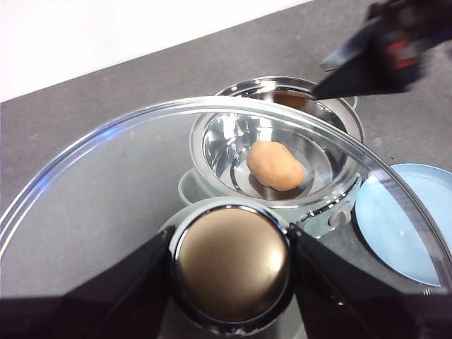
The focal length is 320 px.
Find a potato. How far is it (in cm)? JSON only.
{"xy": [270, 162], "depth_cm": 45.2}
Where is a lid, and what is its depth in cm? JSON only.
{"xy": [106, 194], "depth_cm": 57.3}
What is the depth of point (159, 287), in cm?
10.4
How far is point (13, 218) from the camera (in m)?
0.15
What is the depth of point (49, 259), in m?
0.51
